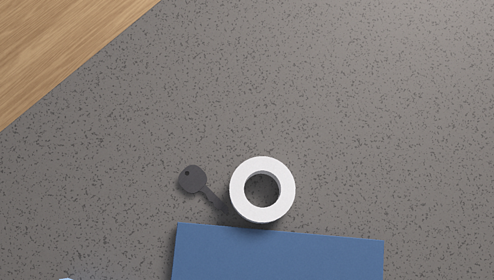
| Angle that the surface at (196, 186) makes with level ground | 0° |
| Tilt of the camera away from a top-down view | 12° |
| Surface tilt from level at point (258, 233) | 1° |
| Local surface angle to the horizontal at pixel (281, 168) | 0° |
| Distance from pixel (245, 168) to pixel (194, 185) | 4.9 centimeters |
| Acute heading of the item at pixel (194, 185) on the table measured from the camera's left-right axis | 45° |
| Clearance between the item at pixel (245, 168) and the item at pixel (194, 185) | 0.4 centimeters |
